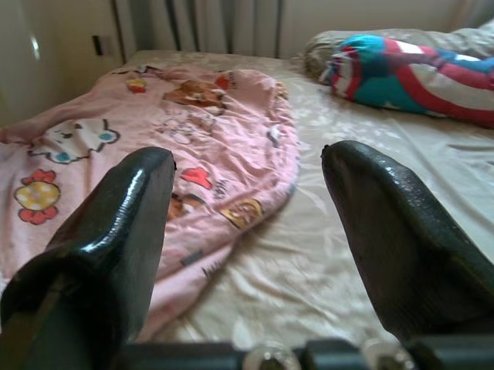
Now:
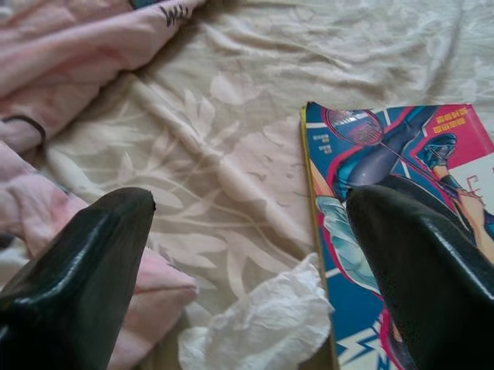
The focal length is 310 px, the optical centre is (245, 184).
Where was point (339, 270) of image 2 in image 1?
out of view
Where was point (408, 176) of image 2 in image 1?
out of view
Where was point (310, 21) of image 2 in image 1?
[307, 272]
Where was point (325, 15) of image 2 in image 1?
[318, 266]
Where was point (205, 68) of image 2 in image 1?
[229, 315]
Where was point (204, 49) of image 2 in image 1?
[228, 294]
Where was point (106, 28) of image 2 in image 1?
[163, 291]
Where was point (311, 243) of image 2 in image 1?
out of view
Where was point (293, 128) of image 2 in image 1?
out of view
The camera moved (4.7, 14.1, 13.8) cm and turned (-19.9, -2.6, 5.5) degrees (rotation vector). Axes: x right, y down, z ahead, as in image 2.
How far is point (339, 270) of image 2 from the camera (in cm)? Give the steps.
Match in image 1: out of view, so can't triangulate
Estimated depth ≈ 19.0 cm
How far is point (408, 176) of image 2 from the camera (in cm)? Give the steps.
Match in image 1: out of view, so can't triangulate
Estimated depth ≈ 22.7 cm
